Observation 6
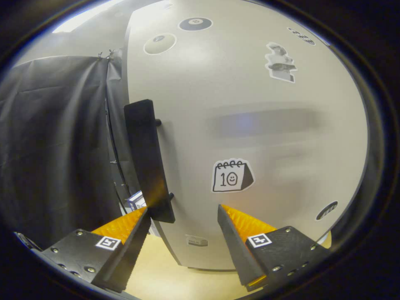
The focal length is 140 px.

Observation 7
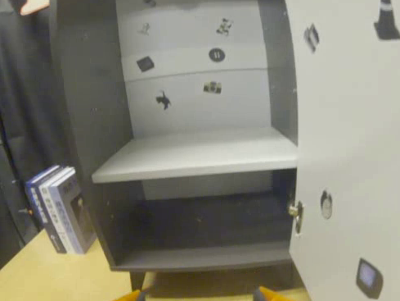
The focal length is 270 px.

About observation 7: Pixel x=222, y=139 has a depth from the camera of 22 in.
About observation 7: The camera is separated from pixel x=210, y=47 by 24 in.
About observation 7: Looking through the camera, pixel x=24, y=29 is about 28 in away.
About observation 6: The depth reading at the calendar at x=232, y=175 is 5 in.
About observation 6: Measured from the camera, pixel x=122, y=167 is 30 in away.
